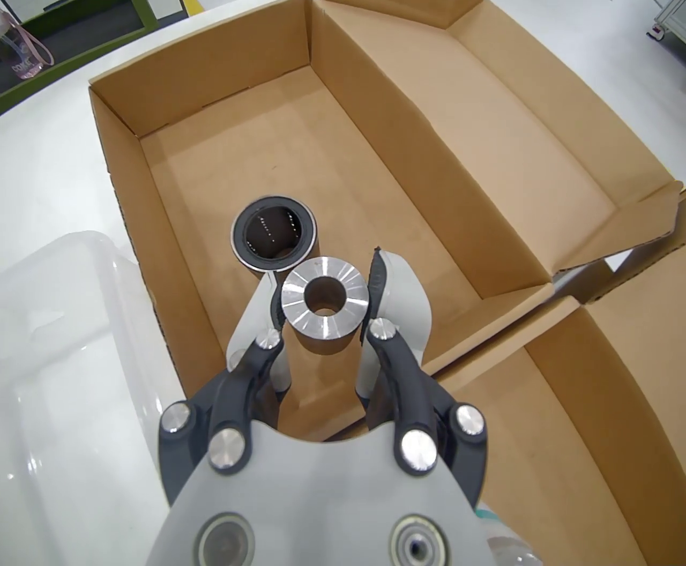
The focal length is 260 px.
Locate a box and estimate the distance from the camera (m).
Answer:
(331, 177), 0.235 m

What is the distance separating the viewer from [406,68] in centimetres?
20.0

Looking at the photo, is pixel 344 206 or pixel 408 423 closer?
pixel 408 423

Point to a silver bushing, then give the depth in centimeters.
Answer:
(297,306), 10.5 centimeters

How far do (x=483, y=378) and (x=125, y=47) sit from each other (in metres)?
0.540

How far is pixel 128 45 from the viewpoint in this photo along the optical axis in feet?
0.989

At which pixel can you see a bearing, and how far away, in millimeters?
(268,263), 142 millimeters

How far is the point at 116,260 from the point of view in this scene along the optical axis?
12.2cm

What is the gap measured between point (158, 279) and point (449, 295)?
0.682 feet

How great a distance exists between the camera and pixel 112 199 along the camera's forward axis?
24.1cm

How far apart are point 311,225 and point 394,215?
0.334 feet

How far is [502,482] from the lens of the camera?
16.6 centimetres

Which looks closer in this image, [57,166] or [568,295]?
[568,295]

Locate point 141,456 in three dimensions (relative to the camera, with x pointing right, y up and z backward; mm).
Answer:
(-143, -140, -180)

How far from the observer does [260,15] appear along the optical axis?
0.704 feet

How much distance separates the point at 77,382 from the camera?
195mm

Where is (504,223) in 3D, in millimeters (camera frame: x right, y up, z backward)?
(105, 29, -153)

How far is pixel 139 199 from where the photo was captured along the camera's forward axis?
0.191m

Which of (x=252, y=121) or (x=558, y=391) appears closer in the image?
(x=558, y=391)

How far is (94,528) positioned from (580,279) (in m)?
0.372
